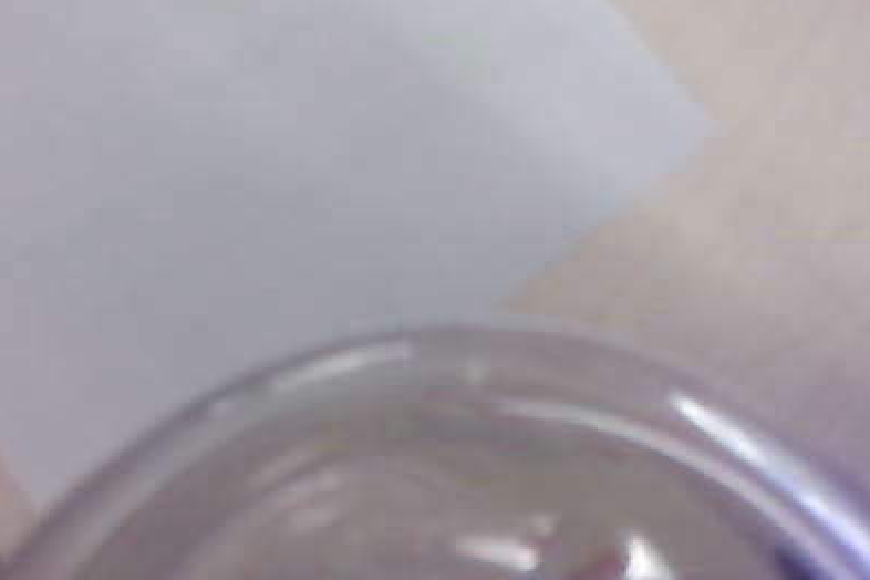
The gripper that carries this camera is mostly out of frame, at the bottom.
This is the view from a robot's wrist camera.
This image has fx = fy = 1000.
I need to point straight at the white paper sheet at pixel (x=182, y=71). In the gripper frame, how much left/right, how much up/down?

7 cm to the left, then 3 cm down.

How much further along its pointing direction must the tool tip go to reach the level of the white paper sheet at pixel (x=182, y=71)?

19 cm.

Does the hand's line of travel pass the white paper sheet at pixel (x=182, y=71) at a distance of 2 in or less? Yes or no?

No.

